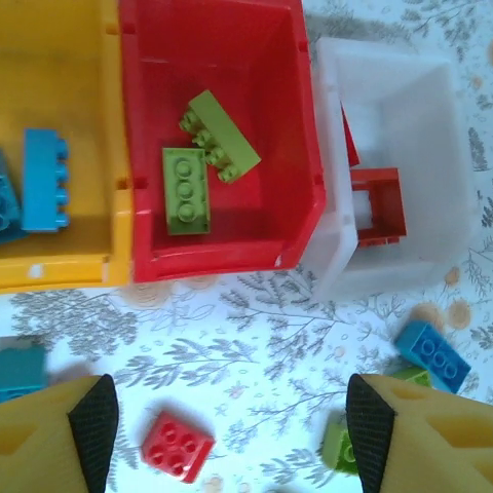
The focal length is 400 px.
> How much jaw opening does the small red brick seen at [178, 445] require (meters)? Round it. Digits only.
0.05
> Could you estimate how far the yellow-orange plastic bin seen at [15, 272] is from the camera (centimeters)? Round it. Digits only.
23
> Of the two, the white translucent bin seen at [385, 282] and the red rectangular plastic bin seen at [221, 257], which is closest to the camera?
red rectangular plastic bin
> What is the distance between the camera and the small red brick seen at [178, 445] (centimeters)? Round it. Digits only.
27
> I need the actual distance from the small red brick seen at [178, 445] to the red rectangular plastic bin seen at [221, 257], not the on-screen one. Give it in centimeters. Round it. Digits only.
13
